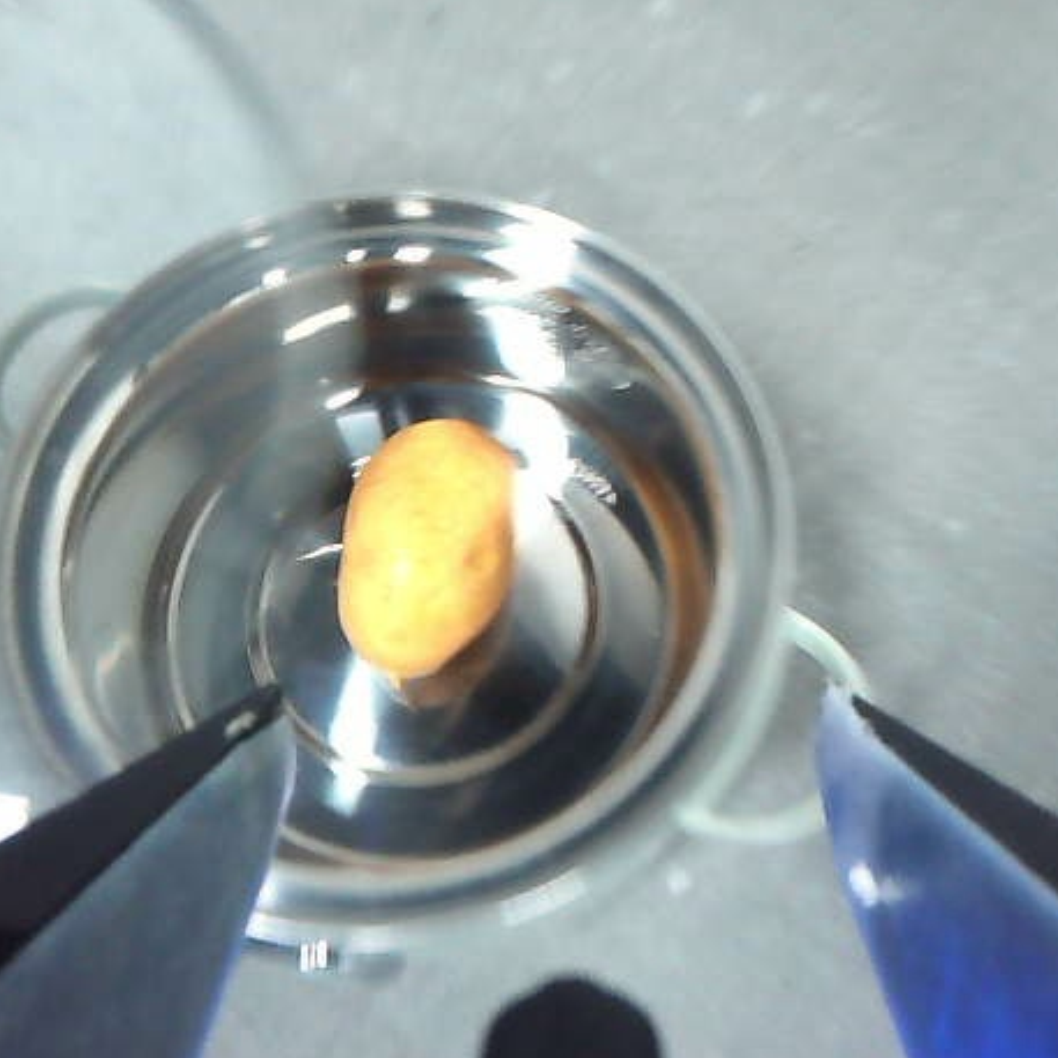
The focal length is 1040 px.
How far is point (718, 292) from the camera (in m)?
0.498
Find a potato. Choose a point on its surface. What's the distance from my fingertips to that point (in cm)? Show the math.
Where the fingertips would meet: at (554, 709), depth ≈ 13.4 cm
Potato: at (427, 535), depth ≈ 33.4 cm
Ahead = object depth - fingertip depth = 33.4 - 13.4 = 20.0 cm
Right of the fingertips ≈ -4.1 cm
Down from the fingertips ≈ -1.7 cm
Distance = √(ahead² + right² + down²) = √(20.0² + (-4.1)² + (-1.7)²) = 20.5 cm
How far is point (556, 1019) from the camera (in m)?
0.384
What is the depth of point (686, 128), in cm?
53.5
